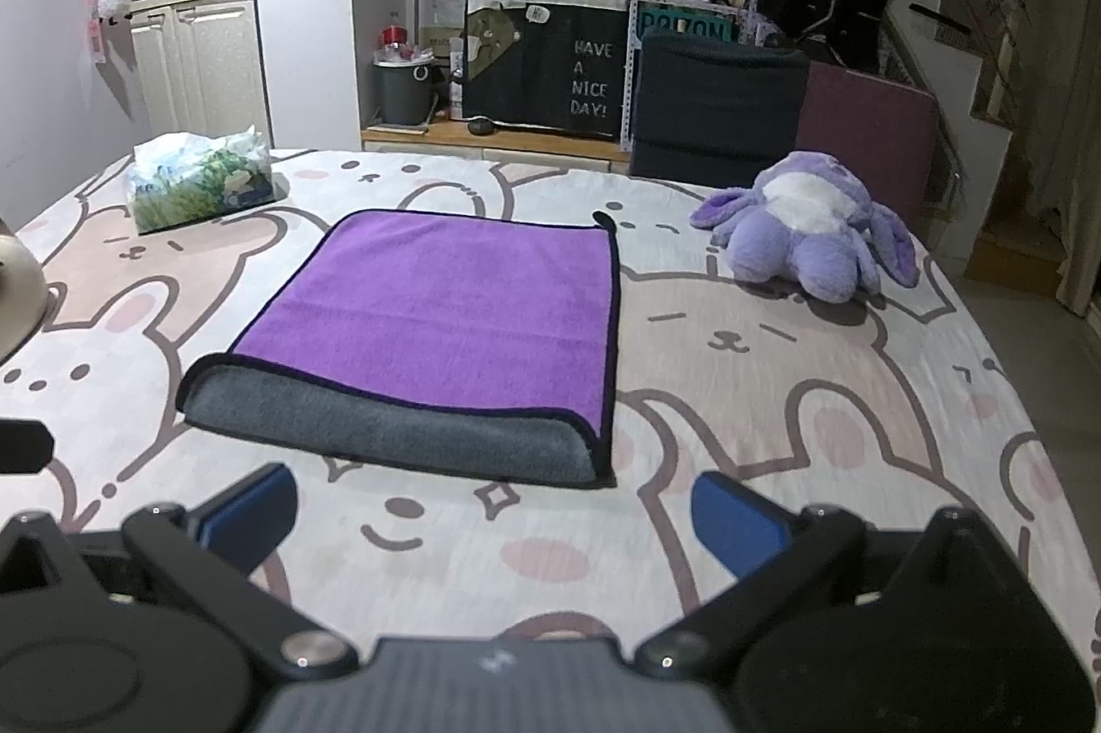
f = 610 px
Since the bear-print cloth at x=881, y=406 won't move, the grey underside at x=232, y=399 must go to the right in the image to meet it.
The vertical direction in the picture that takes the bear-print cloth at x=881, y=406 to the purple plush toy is up.
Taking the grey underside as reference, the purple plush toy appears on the right side in the photo.
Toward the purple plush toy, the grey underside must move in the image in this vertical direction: up.
